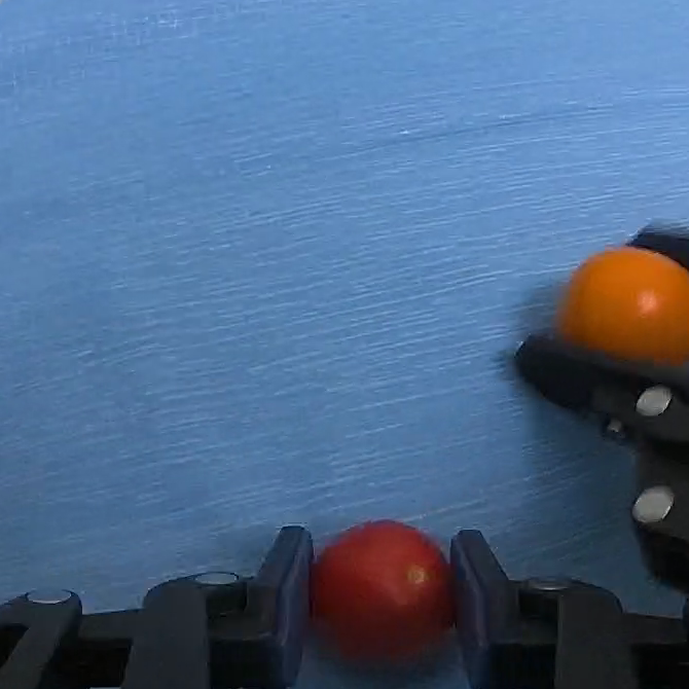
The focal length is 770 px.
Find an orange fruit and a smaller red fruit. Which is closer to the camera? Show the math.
Orange fruit: at (632, 303), depth ~ 17.4 cm
Smaller red fruit: at (382, 586), depth ~ 13.3 cm
Compare the depths: 13.3 < 17.4
Answer: smaller red fruit
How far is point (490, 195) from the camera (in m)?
0.216
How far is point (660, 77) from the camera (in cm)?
24.9
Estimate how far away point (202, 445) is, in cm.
17.6
